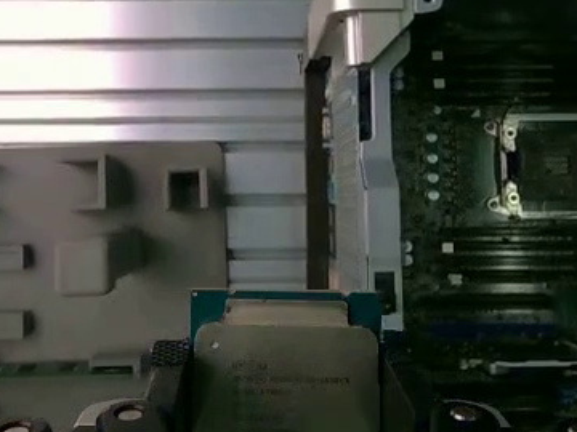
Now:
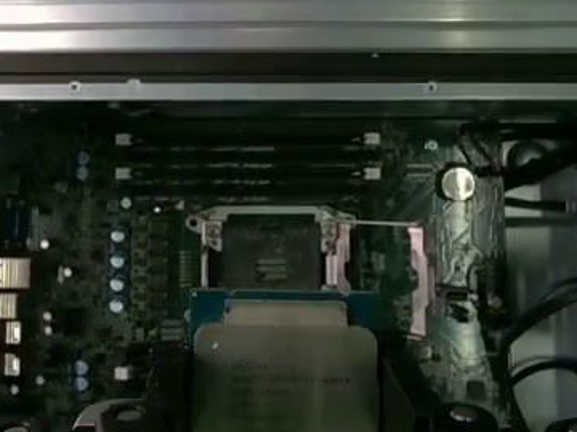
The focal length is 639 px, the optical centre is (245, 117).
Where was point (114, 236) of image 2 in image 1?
[428, 137]
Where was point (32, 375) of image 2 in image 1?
hidden
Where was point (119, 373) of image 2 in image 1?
[445, 248]
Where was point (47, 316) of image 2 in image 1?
hidden
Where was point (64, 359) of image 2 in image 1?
hidden
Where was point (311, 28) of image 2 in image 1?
out of view
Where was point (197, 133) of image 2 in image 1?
[488, 54]
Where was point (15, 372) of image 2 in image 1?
hidden
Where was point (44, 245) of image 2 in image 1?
hidden
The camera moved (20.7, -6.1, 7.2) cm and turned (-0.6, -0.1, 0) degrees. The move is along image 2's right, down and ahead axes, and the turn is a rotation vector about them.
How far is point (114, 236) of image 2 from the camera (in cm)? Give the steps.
Same point in image 1: (428, 137)
Lens distortion: small
Without the rotation = (428, 137) rotated by (0.6, 0.1, 0) degrees = (429, 130)
Disparity in x = 429 − 114 = 315 px
Pixels from centre = 429 − 245 = 184 px
Depth = (focal length × move right − pixels from centre × move ahead) / disparity = (639 × 20.7 − 184 × 7.2) / 315 = (13227.3 − 1324.8) / 315 = 11902.5 / 315 = 37.8 cm
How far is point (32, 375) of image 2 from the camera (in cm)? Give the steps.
Same point in image 1: hidden, so can't triangulate
Depth ≈ 37.0 cm
